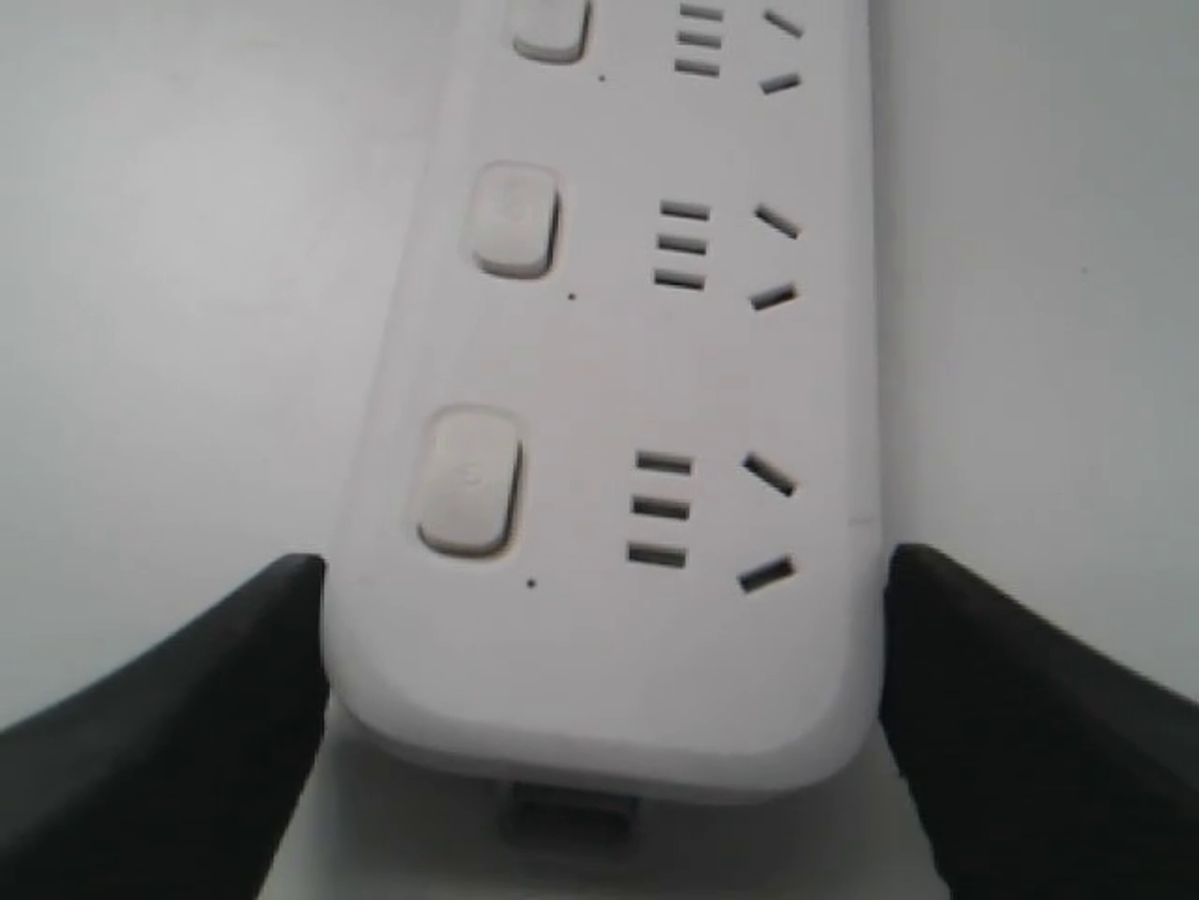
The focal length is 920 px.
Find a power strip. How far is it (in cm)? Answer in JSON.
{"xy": [660, 629], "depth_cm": 11.0}
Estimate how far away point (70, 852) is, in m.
0.064
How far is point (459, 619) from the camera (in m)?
0.108
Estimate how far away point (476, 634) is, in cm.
10.8
